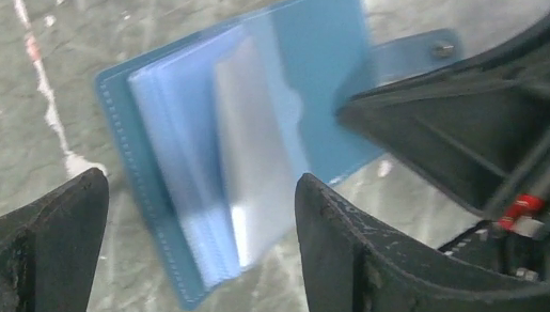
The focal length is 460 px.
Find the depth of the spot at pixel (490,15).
326 millimetres

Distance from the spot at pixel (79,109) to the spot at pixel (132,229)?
58 millimetres

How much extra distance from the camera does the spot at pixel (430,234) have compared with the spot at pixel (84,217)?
206 millimetres

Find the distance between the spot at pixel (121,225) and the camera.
197 millimetres

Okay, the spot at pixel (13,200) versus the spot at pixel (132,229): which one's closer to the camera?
the spot at pixel (13,200)

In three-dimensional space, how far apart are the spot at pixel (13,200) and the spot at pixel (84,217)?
72 millimetres

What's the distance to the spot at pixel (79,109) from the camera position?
178 millimetres

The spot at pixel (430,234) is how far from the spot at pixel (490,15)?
154 millimetres

